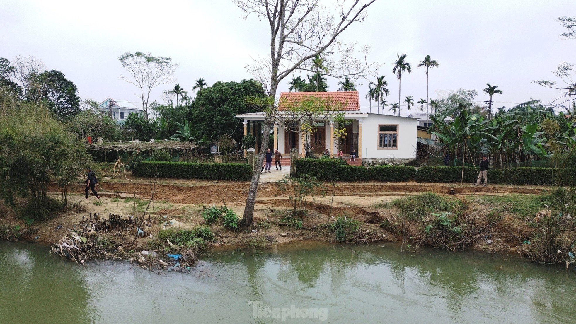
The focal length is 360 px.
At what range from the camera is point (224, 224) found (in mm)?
11617

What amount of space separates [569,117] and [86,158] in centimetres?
2347

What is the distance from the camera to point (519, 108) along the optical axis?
21.5 m

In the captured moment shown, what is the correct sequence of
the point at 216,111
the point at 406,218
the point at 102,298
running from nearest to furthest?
1. the point at 102,298
2. the point at 406,218
3. the point at 216,111

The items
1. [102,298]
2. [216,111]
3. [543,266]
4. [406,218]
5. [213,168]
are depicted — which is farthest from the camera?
[216,111]

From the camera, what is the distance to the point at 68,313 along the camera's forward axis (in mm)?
7504

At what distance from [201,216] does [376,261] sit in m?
6.05

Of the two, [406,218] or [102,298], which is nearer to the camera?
[102,298]

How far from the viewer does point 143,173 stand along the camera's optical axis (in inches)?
722

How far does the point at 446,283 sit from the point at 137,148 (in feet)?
54.2

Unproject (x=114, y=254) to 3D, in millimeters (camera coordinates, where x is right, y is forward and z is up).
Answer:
(-4938, 10258, -2625)

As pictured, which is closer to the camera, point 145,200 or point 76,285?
point 76,285

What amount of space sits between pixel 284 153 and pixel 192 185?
926 centimetres

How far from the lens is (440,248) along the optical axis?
11.3 metres

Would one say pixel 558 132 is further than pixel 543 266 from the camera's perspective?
Yes

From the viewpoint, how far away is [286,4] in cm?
1077

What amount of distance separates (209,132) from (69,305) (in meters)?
20.0

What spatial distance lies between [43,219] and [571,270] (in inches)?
640

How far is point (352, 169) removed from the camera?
17297 millimetres

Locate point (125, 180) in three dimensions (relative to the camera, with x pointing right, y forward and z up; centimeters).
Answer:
(-796, 1770, -90)

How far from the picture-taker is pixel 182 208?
1345 centimetres

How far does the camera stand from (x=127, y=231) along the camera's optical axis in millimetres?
11242

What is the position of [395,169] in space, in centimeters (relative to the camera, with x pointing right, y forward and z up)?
(515, 1733, -34)
